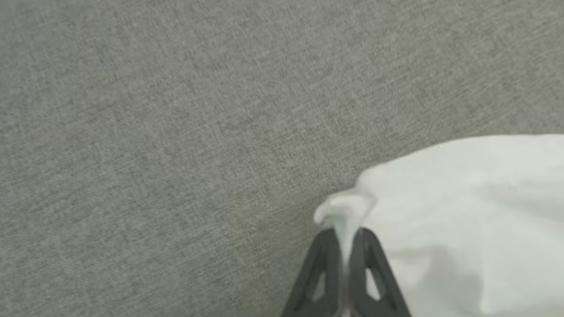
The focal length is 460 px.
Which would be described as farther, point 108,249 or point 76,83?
point 76,83

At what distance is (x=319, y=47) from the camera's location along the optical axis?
0.575ft

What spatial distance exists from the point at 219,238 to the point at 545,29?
0.148 metres

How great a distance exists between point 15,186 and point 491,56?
0.583ft

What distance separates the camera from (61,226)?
0.157 m

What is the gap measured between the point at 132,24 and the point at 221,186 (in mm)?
75

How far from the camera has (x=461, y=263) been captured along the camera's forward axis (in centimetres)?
13.5

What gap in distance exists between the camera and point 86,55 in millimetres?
181

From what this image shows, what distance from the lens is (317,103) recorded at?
0.549 ft

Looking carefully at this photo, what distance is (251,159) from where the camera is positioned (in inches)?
6.35

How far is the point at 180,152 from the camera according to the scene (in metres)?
0.164

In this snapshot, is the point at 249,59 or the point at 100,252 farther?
the point at 249,59

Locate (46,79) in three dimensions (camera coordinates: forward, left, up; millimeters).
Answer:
(179, 86, 28)

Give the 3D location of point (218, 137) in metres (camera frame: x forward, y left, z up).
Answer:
(0.165, 0.022, 0.007)

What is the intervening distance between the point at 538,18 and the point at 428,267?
112 mm

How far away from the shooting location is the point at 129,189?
160 mm

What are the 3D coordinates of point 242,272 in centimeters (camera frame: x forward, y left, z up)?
(14.9, 1.3, -3.8)

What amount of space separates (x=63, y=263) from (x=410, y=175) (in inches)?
4.62

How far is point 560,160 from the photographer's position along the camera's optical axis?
0.471 ft

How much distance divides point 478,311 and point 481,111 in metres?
0.073
